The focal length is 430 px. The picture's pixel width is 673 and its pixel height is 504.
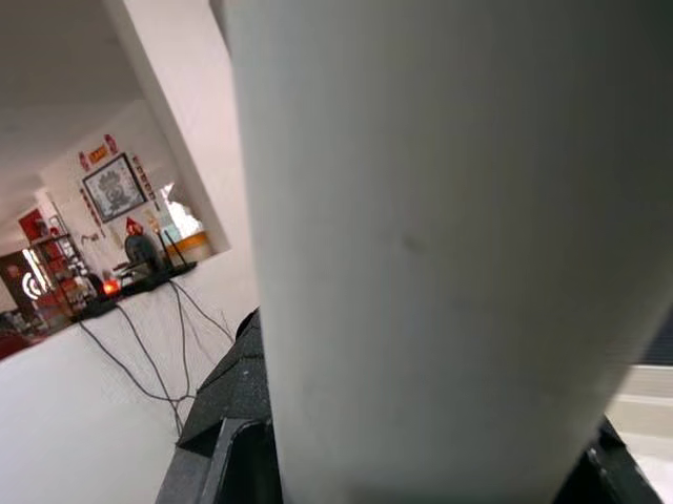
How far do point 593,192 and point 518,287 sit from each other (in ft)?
0.045

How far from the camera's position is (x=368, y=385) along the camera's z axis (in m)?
0.059

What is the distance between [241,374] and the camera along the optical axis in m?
0.080

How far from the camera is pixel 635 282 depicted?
5.3 centimetres

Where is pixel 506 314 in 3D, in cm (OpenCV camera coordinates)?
(2.1, 0.8, 5.3)

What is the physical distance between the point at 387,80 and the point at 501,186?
0.060 feet

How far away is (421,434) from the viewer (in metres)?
0.060

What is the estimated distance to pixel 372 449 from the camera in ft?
0.207

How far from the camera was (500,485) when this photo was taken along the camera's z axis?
0.064 metres

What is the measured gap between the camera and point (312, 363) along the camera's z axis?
0.199 feet

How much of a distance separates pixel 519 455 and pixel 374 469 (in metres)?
0.021

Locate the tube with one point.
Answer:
[442,211]

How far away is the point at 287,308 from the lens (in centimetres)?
6.1

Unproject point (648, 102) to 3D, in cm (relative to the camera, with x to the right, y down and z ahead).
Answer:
(3.2, -1.5, 4.3)
